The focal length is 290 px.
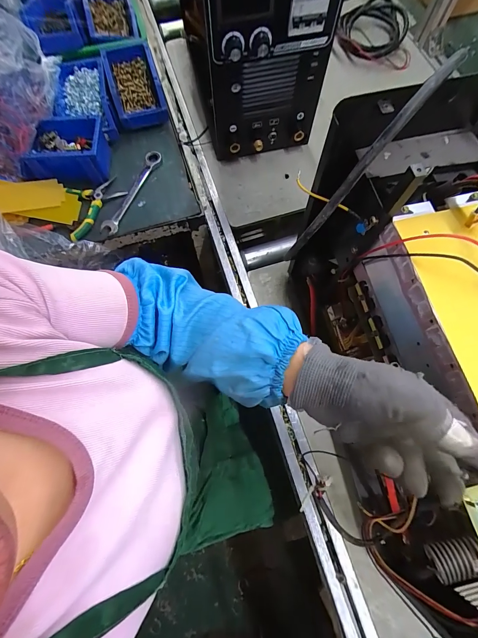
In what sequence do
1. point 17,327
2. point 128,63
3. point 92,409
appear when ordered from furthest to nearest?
1. point 128,63
2. point 92,409
3. point 17,327

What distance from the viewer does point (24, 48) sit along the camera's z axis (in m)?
0.507

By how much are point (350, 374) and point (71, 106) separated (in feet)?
2.396

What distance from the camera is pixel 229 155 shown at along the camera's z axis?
2.044ft

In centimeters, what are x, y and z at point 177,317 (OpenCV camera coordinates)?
(-6.3, -0.1, 29.3)

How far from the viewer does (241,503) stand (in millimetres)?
525

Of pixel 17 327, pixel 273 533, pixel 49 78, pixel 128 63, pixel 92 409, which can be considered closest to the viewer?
pixel 17 327

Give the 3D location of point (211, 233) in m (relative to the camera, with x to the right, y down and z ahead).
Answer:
(-0.054, -0.169, 0.571)

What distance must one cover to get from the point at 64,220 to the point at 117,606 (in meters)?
0.577

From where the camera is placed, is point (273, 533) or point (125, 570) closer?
point (125, 570)

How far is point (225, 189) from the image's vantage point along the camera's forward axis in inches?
24.16

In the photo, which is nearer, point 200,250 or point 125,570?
point 125,570

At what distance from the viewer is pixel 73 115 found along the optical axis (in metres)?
0.584

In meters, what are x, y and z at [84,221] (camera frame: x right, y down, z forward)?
(-0.291, -0.183, 0.547)

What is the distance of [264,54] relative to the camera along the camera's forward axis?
0.447 metres

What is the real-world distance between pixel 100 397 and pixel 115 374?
28 millimetres

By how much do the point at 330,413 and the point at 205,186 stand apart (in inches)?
21.20

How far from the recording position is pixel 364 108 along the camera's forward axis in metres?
0.254

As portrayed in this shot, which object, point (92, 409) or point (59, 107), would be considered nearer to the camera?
point (92, 409)

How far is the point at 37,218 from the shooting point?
1.770 ft

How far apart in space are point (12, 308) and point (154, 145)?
57.0 cm

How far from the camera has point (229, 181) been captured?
616 mm

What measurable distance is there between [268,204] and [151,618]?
1.304 m
